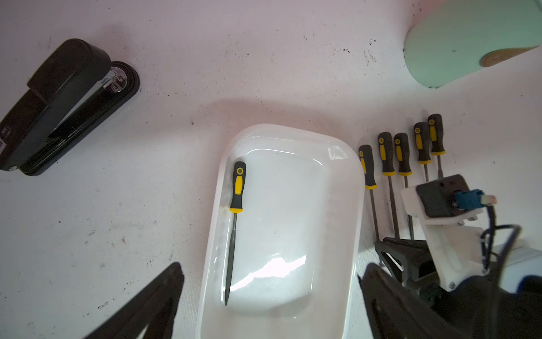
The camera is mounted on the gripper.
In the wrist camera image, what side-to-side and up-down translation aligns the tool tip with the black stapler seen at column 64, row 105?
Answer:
Left 20.6 cm / up 5.4 cm.
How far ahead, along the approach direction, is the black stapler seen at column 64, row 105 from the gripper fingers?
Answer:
13.0 cm.
